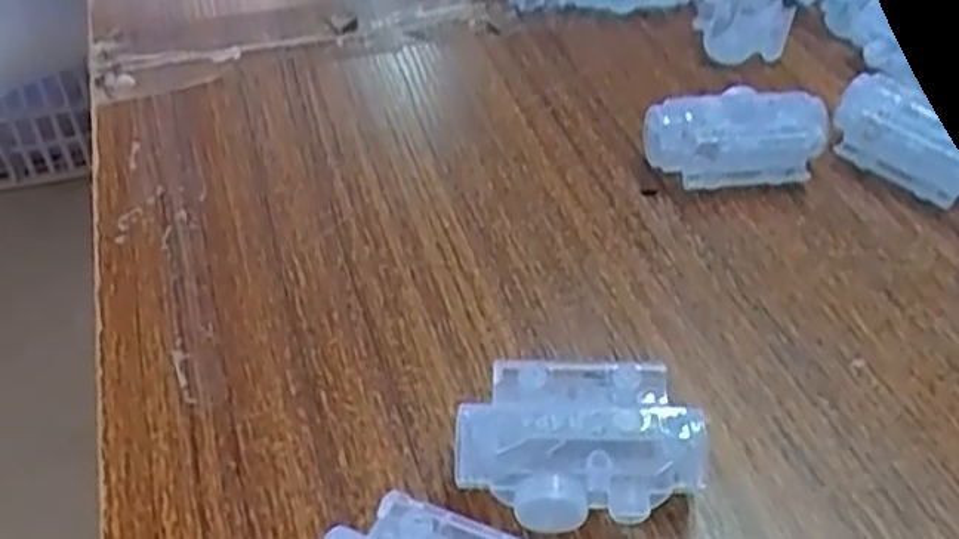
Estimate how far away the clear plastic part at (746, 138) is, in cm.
38.2
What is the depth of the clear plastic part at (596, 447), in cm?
27.1
